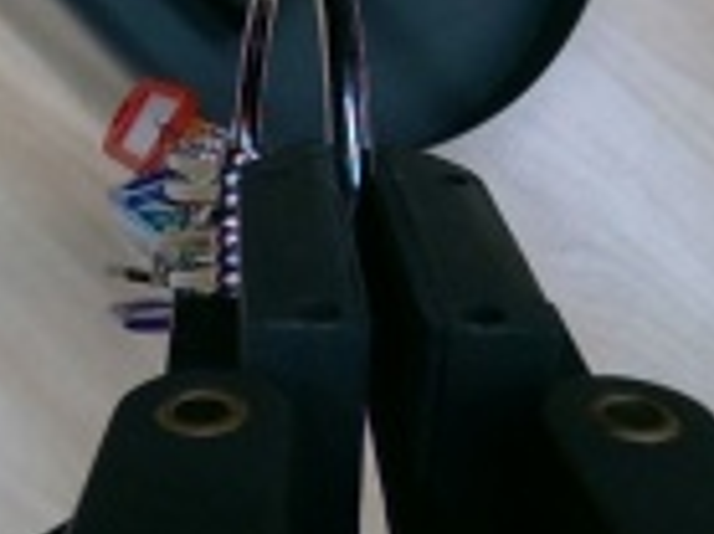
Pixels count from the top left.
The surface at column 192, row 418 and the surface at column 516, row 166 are 27.8 cm apart.
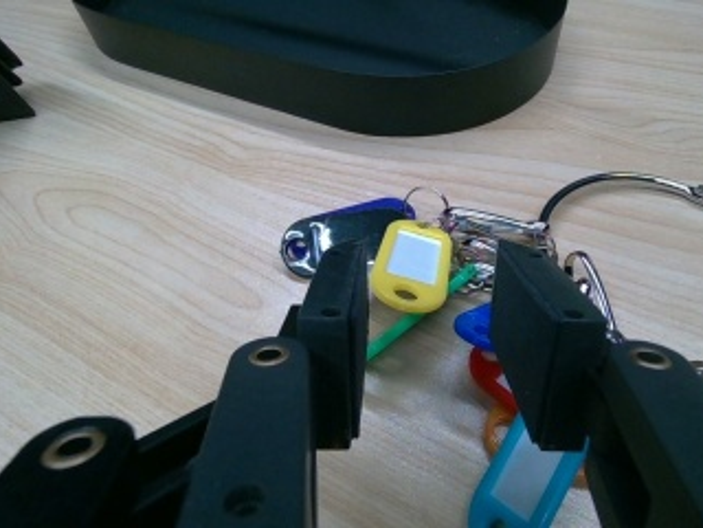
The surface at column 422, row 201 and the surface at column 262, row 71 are 9.9 cm apart.
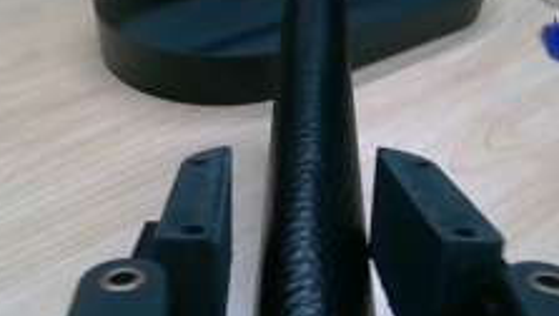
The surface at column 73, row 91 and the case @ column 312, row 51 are 17.3 cm apart.
